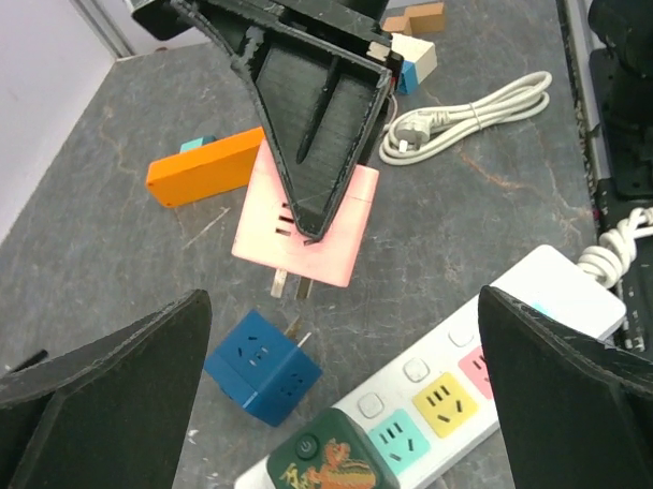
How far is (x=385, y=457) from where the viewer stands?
1.020ft

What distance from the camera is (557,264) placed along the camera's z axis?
345mm

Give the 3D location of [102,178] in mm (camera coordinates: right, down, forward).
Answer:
(-302, -89, 639)

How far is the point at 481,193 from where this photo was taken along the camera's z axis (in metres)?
0.44

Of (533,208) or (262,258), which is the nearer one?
(262,258)

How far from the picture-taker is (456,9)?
60.8 centimetres

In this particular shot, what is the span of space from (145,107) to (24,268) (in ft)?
0.92

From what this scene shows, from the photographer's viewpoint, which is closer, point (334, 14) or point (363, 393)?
point (334, 14)

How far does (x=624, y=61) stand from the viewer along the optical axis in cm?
35.4

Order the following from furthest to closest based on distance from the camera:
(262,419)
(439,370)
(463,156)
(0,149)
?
(0,149) > (463,156) > (262,419) > (439,370)

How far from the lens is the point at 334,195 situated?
0.21 meters

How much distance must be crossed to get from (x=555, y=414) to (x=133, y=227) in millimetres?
548

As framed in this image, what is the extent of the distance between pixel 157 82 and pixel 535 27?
551 millimetres

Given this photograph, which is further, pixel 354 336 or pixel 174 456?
pixel 354 336

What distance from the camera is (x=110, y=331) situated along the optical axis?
486 mm

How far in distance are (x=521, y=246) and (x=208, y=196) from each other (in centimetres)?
34.9

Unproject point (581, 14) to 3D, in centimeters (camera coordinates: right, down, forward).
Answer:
(30.2, -27.3, 52.9)

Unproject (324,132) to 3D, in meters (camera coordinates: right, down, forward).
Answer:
(-0.001, -0.051, 0.210)

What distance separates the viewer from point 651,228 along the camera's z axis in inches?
13.78

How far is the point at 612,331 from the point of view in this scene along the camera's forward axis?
323 millimetres

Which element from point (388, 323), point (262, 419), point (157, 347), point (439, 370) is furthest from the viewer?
point (388, 323)

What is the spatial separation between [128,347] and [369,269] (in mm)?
341

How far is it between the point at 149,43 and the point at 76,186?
33.6cm
